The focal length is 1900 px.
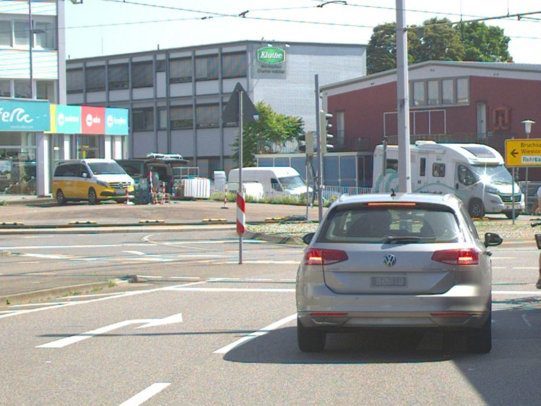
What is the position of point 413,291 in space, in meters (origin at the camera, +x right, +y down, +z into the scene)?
(1.26, 0.78, 16.71)

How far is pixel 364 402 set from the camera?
537 inches

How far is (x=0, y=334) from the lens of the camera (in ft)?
65.6

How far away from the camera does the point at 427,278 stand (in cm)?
1675

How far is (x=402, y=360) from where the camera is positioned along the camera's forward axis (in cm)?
1686

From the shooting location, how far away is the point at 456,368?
1621cm

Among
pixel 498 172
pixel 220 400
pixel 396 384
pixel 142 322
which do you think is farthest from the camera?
pixel 498 172

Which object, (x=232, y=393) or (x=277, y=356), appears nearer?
(x=232, y=393)

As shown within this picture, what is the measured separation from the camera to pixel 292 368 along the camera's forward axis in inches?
636

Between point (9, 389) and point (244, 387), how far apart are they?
179 centimetres

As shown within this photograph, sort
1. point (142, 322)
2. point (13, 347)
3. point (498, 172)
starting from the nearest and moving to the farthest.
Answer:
1. point (13, 347)
2. point (142, 322)
3. point (498, 172)

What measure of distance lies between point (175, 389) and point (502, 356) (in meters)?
3.91

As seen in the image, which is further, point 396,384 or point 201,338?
point 201,338

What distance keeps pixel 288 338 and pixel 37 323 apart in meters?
3.64

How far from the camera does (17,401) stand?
44.7 feet

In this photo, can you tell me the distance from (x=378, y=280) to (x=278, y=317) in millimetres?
5618

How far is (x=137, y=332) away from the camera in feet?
65.5

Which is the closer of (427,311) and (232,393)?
(232,393)

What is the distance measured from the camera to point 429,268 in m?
16.6

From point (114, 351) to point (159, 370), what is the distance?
6.02 ft

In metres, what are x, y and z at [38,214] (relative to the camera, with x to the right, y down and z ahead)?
(-8.39, 0.40, 69.02)

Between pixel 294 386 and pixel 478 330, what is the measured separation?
2706 mm

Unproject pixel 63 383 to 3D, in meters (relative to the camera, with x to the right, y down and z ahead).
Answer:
(-1.62, 1.41, 14.99)
